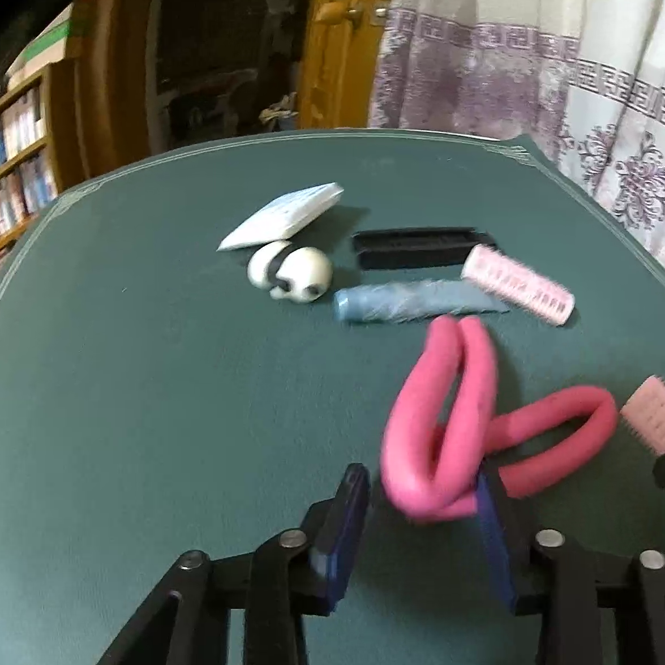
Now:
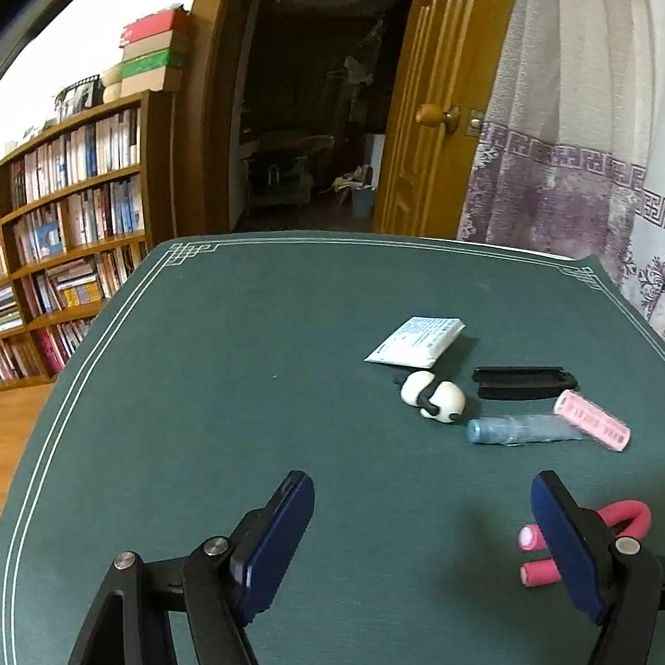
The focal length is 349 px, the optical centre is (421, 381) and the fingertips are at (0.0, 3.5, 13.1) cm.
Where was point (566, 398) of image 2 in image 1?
[475, 255]
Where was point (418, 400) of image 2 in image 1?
[267, 279]
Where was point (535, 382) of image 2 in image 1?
[436, 243]
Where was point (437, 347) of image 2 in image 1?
[297, 213]
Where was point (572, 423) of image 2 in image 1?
[488, 289]
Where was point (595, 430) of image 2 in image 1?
[521, 295]
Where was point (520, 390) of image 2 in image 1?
[414, 253]
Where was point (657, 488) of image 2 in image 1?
[620, 375]
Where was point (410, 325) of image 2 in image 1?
[274, 202]
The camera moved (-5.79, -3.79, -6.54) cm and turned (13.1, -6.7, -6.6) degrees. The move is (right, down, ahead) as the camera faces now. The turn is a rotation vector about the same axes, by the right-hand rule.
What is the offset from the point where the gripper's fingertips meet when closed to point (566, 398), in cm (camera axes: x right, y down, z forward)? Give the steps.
Match in image 1: (475, 255)
Lens distortion: too large to triangulate
Estimated depth: about 26.5 cm
Right of the camera: about 11.7 cm
Down from the camera: about 1.4 cm
Offset = (right, down, depth) - fingertips = (11.7, 1.4, 26.5) - (0.0, 3.5, 13.1) = (11.7, -2.1, 13.4) cm
Is that point where the fingertips would close? no
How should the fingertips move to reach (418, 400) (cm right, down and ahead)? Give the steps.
Match in image 1: (267, 279)
Lens distortion: too large to triangulate
Estimated depth: about 25.8 cm
Right of the camera = (x - centre x) * depth / focal length = (418 - 421) * 25.8 / 349 = -0.2 cm
Down from the camera = (y - centre y) * depth / focal length = (400 - 381) * 25.8 / 349 = 1.4 cm
Offset = (right, down, depth) - fingertips = (-0.2, 1.4, 25.8) - (0.0, 3.5, 13.1) = (-0.2, -2.1, 12.7) cm
Is that point where the fingertips would close? no
